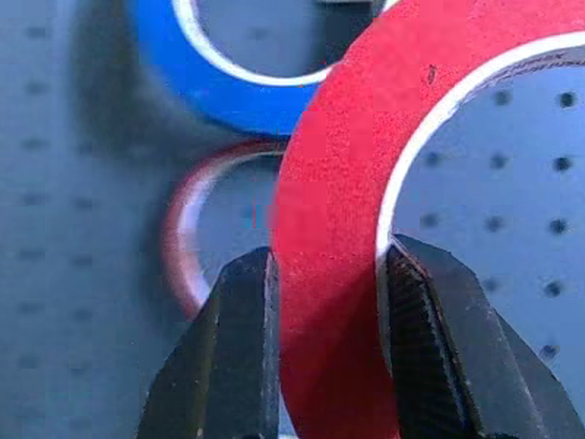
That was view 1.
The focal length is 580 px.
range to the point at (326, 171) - 98 mm
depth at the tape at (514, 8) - 97 mm
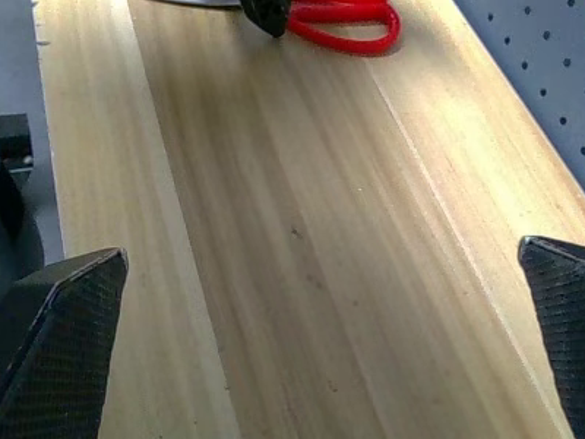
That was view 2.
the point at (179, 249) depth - 268 mm
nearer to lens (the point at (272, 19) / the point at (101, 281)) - the point at (101, 281)
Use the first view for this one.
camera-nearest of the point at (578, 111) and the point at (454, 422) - the point at (454, 422)
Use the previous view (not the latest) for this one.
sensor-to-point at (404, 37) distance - 99 mm
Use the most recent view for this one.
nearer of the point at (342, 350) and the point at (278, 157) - the point at (342, 350)
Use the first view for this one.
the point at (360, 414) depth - 94 mm
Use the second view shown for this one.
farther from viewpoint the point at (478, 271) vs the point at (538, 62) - the point at (538, 62)
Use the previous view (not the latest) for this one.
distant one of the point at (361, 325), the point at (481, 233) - the point at (481, 233)
